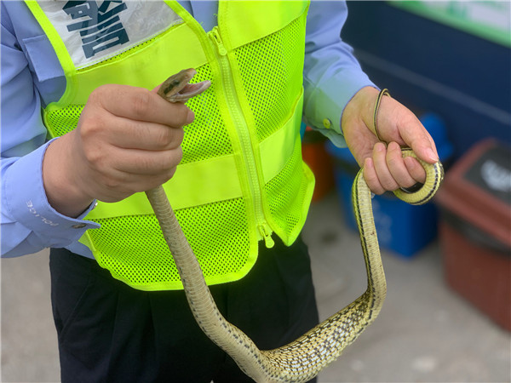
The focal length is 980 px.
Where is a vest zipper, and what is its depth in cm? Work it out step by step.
Location: (242, 134)
Edges: (215, 26), (269, 246)
Apparent size = √((269 - 215)² + (246 - 26)²) = 227 px
True size ≈ 25.4 cm
Distance from the camera = focal length × true size / apparent size = 980 × 25.4 / 227 = 109.7 cm
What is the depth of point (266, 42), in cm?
110.8
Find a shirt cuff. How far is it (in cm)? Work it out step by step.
Location: (38, 204)
Edges: (10, 165), (70, 242)
Apparent size = √((70 - 10)² + (242 - 165)²) = 98 px
True size ≈ 10.0 cm
Distance from the camera = focal length × true size / apparent size = 980 × 10.0 / 98 = 100.0 cm
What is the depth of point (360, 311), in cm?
133.7
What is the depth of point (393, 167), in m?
1.152
